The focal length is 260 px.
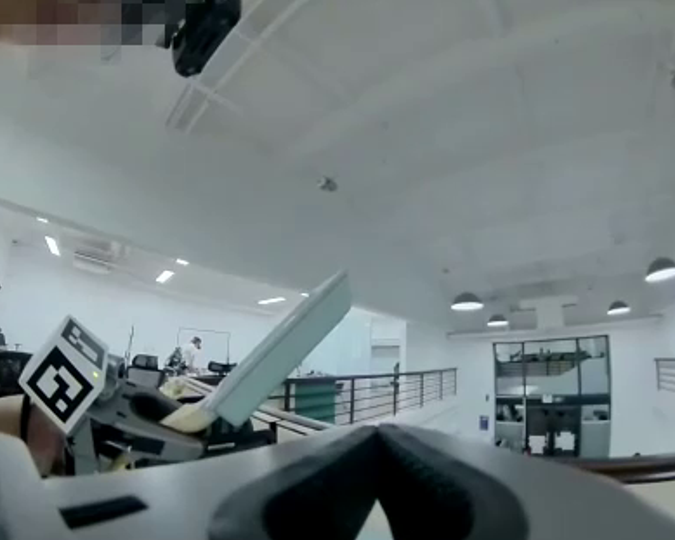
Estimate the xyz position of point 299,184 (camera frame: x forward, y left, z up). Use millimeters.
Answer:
(3468, 520, 1131)

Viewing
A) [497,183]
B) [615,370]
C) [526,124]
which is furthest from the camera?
[615,370]

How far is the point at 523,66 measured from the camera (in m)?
1.648

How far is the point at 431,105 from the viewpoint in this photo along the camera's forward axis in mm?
2274

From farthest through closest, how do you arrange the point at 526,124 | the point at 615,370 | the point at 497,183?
the point at 615,370
the point at 497,183
the point at 526,124

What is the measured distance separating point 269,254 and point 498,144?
9.745 feet

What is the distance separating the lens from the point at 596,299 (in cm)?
424.5

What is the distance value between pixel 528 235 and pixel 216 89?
4783 mm

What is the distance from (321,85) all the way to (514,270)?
16.540 ft

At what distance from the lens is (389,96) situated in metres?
2.274

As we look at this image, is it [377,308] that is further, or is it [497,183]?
[377,308]

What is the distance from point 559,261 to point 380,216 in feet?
12.640

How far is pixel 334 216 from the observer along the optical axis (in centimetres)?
382.7

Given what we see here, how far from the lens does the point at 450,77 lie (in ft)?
6.438

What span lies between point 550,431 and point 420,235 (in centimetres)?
614.1

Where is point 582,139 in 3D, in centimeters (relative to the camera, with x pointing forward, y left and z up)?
(202.9, -264.3, 154.4)

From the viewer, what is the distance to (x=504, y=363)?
225.76 inches

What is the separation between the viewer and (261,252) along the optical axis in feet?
10.261

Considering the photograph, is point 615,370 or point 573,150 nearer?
point 573,150

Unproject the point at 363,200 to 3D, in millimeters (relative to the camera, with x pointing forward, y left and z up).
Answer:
(3816, -369, 1029)

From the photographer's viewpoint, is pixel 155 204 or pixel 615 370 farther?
pixel 615 370

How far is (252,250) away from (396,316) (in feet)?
9.587

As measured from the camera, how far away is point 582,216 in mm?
3016
